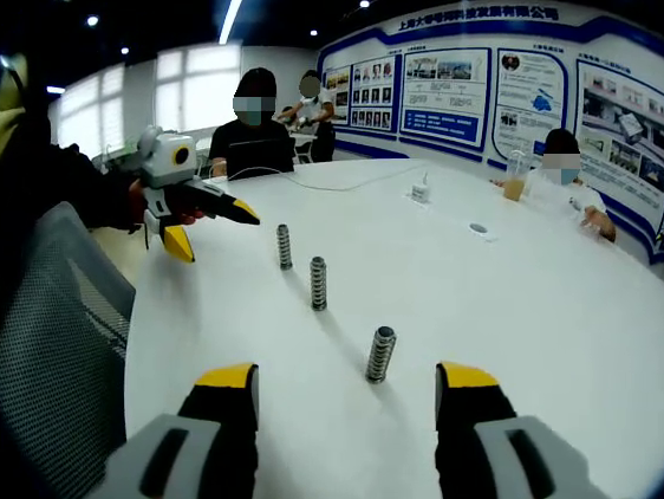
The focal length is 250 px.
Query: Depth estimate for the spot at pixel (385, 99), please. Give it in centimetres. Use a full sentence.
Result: Measured from the camera, the spot at pixel (385, 99) is 278.1 centimeters away.
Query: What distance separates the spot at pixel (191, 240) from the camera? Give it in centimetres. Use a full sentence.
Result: From the viewpoint of this photo, the spot at pixel (191, 240) is 38.5 centimeters away.
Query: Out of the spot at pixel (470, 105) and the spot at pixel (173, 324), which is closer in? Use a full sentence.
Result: Between the spot at pixel (470, 105) and the spot at pixel (173, 324), the one that comes first in depth is the spot at pixel (173, 324).
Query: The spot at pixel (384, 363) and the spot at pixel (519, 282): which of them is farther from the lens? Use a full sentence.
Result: Between the spot at pixel (384, 363) and the spot at pixel (519, 282), the greater distance from the camera belongs to the spot at pixel (519, 282).
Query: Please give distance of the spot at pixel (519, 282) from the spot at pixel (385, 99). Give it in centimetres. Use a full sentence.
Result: Measured point to point, the spot at pixel (519, 282) and the spot at pixel (385, 99) are 322.5 centimeters apart.
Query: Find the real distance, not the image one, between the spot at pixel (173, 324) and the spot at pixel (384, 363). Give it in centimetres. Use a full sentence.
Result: Going straight from the spot at pixel (173, 324) to the spot at pixel (384, 363) covers 21.8 centimeters.
